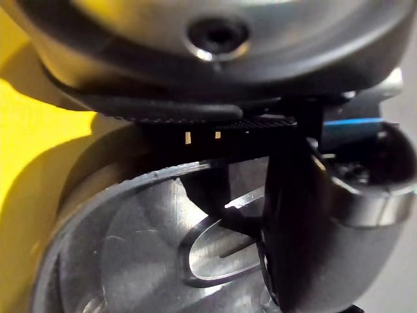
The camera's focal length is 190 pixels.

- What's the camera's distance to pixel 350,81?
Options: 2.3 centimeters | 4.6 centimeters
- 4.6 centimeters
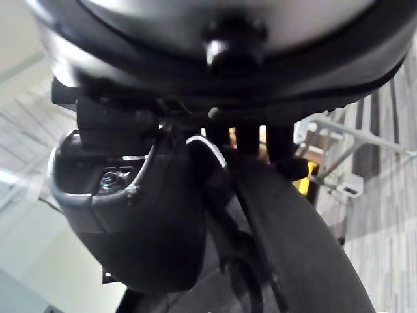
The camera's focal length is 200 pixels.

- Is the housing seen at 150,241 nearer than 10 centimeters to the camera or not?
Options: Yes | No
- Yes
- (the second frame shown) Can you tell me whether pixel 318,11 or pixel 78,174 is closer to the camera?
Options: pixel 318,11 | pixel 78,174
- pixel 318,11
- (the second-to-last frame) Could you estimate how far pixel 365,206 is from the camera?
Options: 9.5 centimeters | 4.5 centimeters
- 4.5 centimeters
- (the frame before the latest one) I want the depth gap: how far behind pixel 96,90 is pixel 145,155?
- 2.2 centimeters.
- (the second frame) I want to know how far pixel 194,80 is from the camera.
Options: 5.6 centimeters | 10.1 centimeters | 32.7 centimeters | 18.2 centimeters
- 5.6 centimeters
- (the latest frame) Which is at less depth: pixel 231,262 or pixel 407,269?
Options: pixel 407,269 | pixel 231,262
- pixel 231,262
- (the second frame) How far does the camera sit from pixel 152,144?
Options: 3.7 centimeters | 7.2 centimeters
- 7.2 centimeters
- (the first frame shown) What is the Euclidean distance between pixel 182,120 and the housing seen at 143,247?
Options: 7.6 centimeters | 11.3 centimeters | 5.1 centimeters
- 7.6 centimeters
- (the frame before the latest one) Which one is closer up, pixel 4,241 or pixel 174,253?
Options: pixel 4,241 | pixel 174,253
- pixel 4,241
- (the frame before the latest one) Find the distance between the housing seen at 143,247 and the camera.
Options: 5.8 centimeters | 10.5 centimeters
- 10.5 centimeters
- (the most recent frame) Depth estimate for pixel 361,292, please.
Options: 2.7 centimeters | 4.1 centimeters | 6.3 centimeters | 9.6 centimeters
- 6.3 centimeters
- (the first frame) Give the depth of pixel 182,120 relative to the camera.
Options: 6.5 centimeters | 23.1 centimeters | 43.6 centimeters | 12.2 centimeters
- 6.5 centimeters
